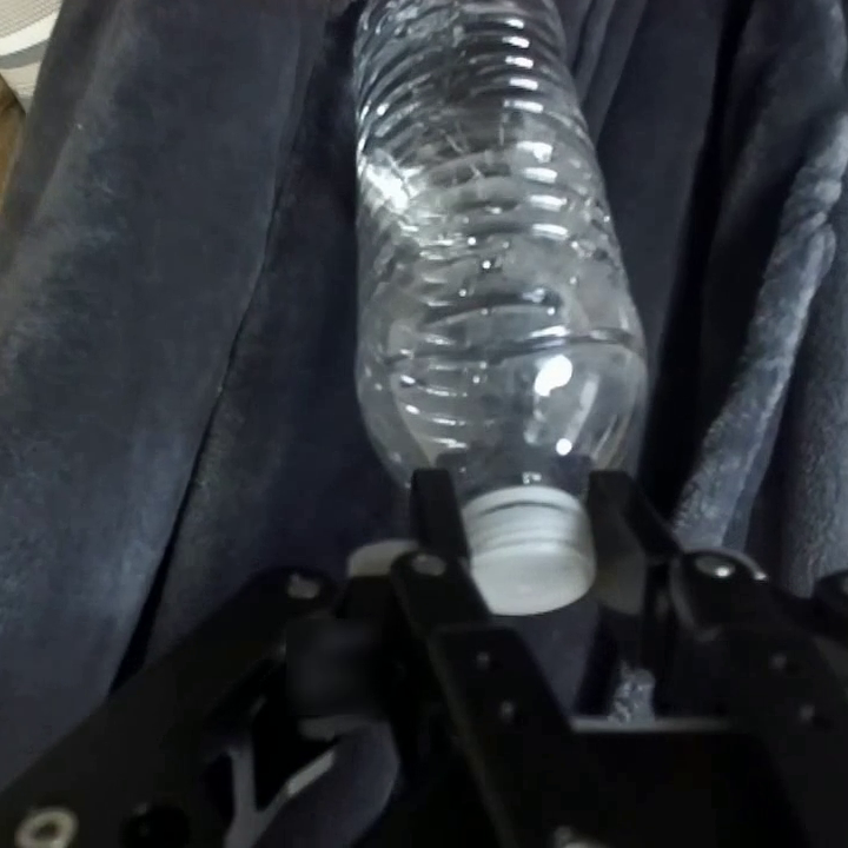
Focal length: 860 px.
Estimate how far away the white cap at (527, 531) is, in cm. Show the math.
True size ~ 2.4 cm
Endpoints: (520, 486), (540, 612)
Apparent size = sqrt((540 - 520)**2 + (612 - 486)**2) = 128 px
Distance from the camera = focal length * true size / apparent size = 860 * 2.4 / 128 = 16.1 cm
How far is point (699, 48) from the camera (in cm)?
31.4
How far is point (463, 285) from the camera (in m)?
0.181
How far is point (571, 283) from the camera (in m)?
0.179
